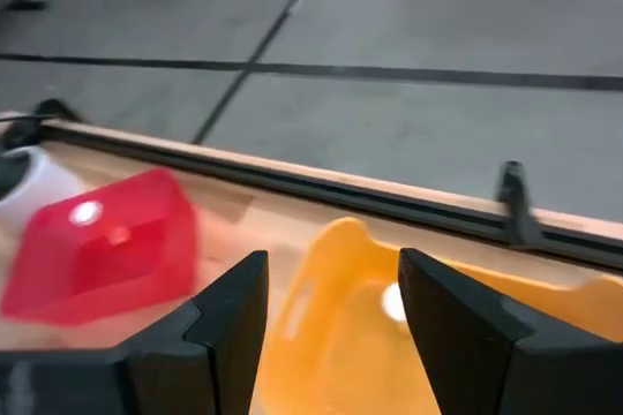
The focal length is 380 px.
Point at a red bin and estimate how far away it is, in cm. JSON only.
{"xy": [104, 264], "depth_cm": 43.6}
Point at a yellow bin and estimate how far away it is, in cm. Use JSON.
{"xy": [343, 368], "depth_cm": 29.6}
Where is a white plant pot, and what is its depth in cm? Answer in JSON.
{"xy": [50, 185], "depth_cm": 47.0}
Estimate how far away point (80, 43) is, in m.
2.912
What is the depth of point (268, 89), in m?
1.859
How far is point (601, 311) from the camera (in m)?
0.219
